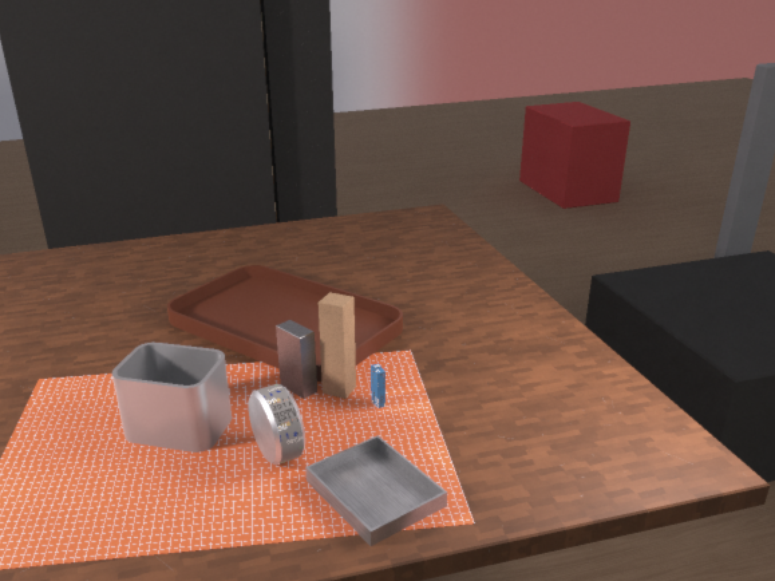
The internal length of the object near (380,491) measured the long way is 4.5 inches.
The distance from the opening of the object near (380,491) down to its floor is 0.6 inches.
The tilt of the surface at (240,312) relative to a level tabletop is 0°.
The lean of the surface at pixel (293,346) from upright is 0°.
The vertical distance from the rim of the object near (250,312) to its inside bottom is 0.8 inches.
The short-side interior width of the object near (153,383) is 3.0 inches.
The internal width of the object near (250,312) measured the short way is 7.8 inches.
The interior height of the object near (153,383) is 3.2 inches.
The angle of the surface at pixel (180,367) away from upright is 0°.
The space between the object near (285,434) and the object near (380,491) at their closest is 0.7 inches.
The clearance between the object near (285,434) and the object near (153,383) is 1.6 inches.
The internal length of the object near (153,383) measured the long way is 4.1 inches.
